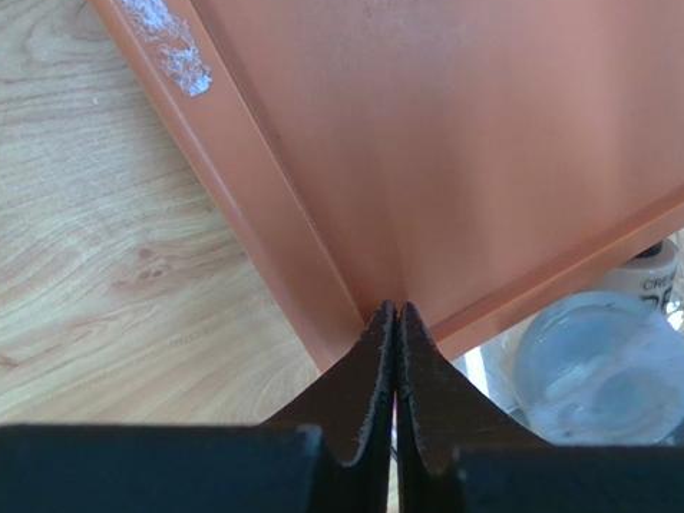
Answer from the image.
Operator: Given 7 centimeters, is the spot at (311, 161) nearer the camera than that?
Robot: Nope
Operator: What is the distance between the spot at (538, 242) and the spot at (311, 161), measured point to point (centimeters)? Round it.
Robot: 6 centimeters
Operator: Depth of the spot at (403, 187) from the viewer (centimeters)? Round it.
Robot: 13 centimeters
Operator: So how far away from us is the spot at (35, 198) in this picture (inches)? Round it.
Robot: 10 inches
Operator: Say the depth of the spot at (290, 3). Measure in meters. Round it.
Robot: 0.11 meters
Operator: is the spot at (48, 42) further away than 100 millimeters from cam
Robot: Yep
